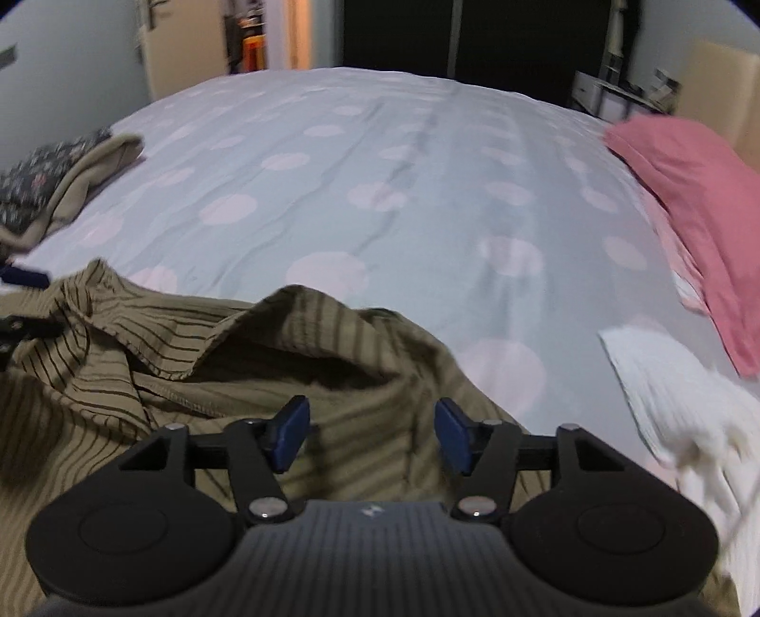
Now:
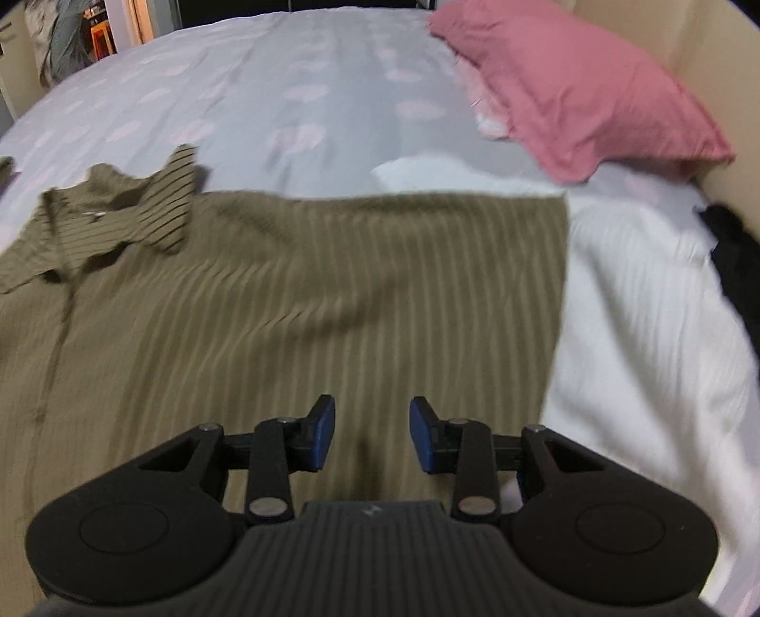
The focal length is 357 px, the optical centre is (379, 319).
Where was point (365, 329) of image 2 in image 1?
hidden
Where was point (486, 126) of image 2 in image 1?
[684, 292]
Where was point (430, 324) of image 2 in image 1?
hidden
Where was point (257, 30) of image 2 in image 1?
[434, 93]
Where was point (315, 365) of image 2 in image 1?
hidden
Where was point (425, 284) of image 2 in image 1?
hidden
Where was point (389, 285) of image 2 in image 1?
hidden
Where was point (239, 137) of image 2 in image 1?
[440, 228]
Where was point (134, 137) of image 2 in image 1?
[300, 174]
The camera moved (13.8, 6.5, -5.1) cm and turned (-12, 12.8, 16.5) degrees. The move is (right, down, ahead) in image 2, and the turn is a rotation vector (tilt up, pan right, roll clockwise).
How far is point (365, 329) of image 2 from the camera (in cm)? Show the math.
In image 1: hidden, so can't triangulate
Estimated depth ~ 27.0 cm
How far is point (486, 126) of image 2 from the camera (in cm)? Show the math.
In image 1: (684, 292)
Lens distortion: too large to triangulate
Estimated depth ~ 46.7 cm
